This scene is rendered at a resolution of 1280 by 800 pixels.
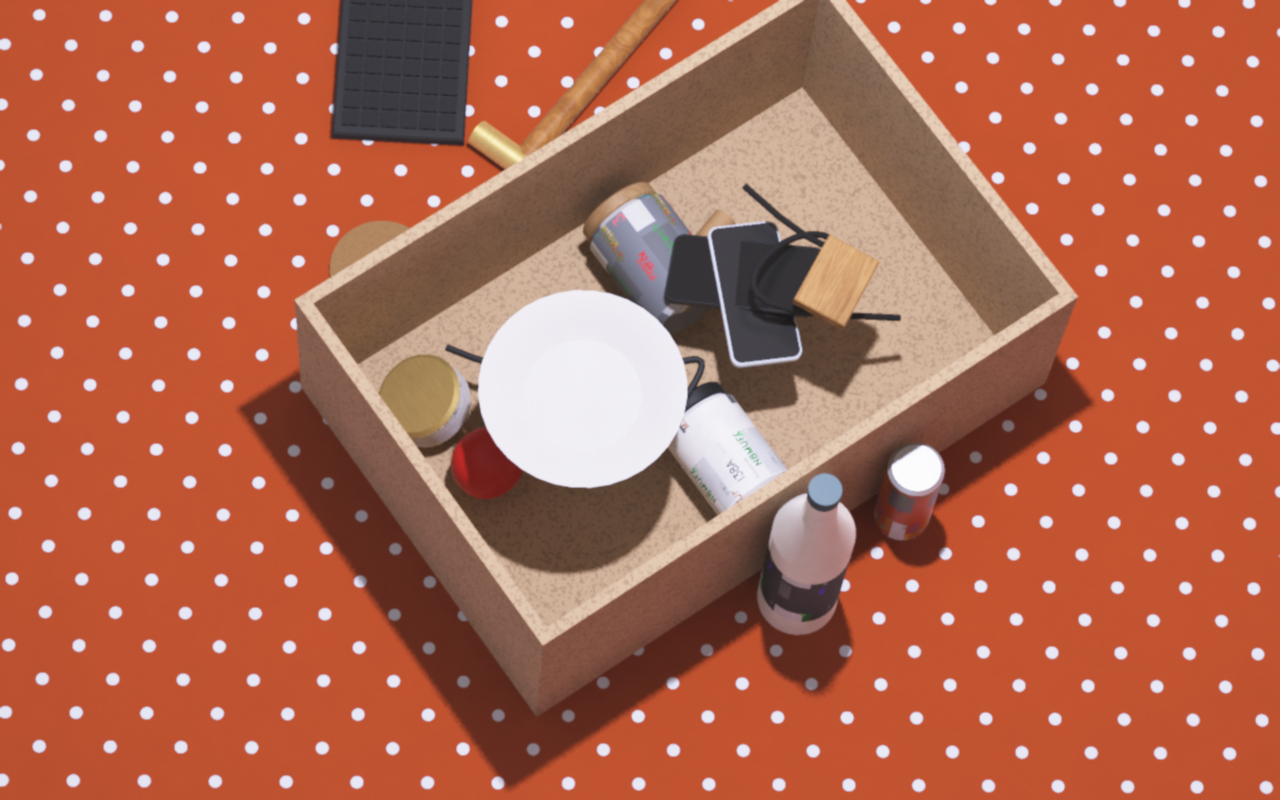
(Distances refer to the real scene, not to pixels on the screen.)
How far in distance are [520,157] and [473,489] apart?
357mm

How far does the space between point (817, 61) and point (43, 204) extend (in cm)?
76.8

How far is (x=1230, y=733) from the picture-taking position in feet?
12.979

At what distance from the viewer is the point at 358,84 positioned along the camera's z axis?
413.6 centimetres

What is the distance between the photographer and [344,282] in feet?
12.599

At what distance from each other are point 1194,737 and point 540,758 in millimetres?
617

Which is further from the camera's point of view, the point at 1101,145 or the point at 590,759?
the point at 1101,145

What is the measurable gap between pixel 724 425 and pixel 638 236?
206 mm

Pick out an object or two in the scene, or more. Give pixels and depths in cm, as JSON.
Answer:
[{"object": "block", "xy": [836, 282], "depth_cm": 392.3}, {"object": "jar", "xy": [722, 448], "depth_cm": 394.8}]

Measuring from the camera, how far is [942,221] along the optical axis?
4.036m

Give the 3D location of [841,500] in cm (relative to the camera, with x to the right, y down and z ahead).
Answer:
(19.0, 9.5, 396.1)

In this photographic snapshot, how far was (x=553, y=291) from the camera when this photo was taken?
4082mm

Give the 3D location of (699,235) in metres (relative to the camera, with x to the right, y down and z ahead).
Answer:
(0.058, -0.160, 4.085)

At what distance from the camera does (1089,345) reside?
4.092 m

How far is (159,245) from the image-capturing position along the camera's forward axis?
4083mm

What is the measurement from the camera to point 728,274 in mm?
3981
